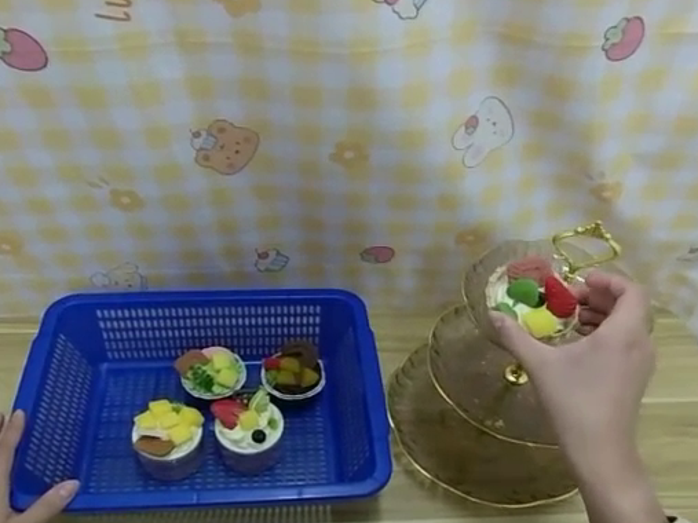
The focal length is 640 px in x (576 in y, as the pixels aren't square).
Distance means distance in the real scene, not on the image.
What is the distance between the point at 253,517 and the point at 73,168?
415 millimetres

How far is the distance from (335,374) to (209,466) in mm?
179

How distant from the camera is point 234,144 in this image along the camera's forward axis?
2.002 feet

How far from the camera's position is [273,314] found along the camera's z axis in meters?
0.735

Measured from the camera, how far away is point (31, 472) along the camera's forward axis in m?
0.553

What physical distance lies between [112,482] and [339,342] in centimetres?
28.9

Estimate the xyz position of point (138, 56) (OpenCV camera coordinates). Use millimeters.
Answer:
(-172, -184, 525)

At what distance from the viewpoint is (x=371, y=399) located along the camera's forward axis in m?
0.621

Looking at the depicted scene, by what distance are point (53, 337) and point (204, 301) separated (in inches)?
6.39

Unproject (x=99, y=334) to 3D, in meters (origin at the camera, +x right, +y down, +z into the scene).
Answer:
(-0.284, 0.093, 0.709)

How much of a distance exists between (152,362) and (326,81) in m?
0.417

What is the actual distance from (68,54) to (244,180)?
0.664 ft

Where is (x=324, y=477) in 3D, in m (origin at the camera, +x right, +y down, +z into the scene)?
(-0.026, 0.252, 0.660)

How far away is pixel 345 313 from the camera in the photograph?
0.705 metres

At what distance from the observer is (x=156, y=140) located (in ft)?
1.937

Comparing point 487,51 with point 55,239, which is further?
point 55,239

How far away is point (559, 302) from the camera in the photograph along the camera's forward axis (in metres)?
0.480

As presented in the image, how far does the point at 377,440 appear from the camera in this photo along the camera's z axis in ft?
1.928

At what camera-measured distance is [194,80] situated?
1.811ft
